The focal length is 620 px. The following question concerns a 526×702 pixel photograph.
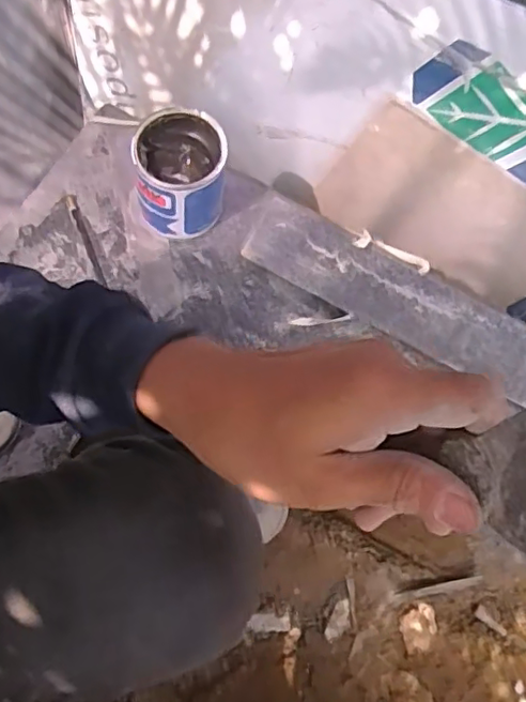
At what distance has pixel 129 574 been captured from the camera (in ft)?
1.007

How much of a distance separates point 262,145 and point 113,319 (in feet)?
2.476

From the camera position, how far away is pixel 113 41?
0.914m

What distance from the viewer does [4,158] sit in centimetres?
102.9

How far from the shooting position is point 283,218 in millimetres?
736

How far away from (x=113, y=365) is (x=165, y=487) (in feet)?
0.275

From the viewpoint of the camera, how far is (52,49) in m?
0.982

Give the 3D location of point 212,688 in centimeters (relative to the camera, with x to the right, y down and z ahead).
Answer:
(-6.6, 38.3, 78.1)

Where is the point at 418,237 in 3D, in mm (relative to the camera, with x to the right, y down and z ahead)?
(230, -183, 957)

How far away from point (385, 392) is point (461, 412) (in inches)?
1.13

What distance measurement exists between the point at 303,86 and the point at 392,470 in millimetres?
725

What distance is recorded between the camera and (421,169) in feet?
2.785

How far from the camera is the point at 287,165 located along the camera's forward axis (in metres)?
0.982

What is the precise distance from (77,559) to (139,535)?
3.4cm

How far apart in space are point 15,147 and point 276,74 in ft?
1.633

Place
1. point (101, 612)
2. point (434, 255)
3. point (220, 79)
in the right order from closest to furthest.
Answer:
point (101, 612), point (220, 79), point (434, 255)

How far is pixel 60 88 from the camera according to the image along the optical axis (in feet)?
3.518

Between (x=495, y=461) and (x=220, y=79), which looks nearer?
(x=495, y=461)

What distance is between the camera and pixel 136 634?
31.0 centimetres

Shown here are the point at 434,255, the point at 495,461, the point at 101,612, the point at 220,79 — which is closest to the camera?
the point at 495,461

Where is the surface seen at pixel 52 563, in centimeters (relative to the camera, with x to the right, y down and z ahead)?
(-10.8, 10.3, 32.1)

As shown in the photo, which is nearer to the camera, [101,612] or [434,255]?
[101,612]
